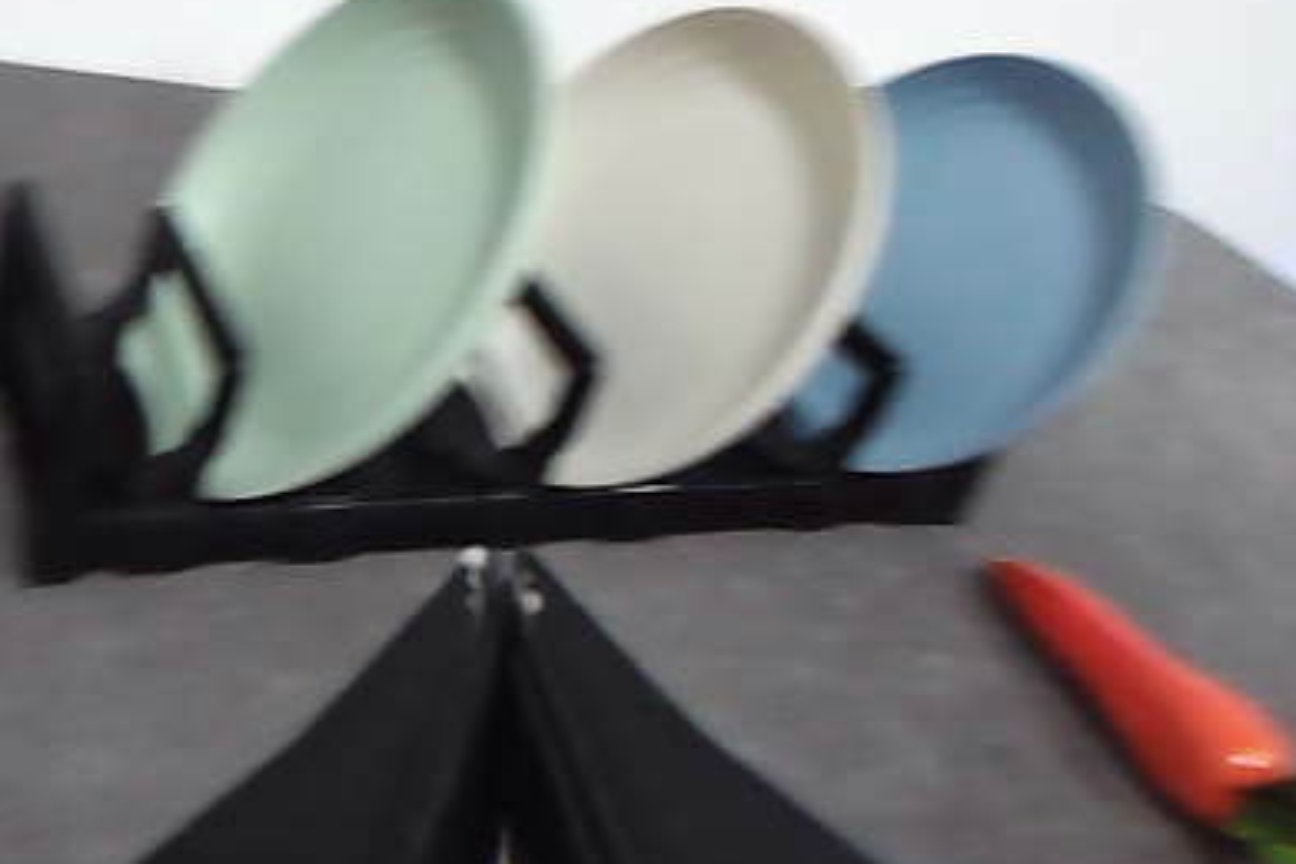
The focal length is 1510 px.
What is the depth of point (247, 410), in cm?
52.3
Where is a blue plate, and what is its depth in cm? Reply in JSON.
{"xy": [1018, 264], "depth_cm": 64.2}
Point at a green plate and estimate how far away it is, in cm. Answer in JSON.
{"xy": [353, 204], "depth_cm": 54.3}
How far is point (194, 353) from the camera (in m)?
0.55
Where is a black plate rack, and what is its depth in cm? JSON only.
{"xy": [111, 503], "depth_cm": 47.1}
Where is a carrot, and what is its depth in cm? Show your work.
Position in the image: (1201, 742)
Edge pixels: (1025, 563), (1250, 788)
Span in pixels = sqrt((1250 - 1025)^2 + (788 - 563)^2) = 318 px
True span ≈ 12.0 cm
Distance from the camera = focal length * true span / span in pixels = 1510 * 12.0 / 318 = 57.0 cm
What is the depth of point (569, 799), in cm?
8.9
